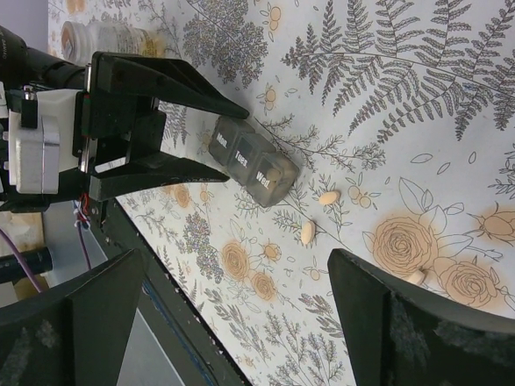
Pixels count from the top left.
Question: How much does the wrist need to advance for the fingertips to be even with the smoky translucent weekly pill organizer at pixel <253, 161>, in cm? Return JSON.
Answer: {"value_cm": 12.9}

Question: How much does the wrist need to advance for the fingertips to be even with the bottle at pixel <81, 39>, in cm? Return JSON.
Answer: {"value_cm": 25.5}

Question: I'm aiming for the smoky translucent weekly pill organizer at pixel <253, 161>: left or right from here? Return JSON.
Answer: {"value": "right"}

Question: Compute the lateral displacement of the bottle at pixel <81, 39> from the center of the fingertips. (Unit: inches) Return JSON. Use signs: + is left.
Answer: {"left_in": 5.8}

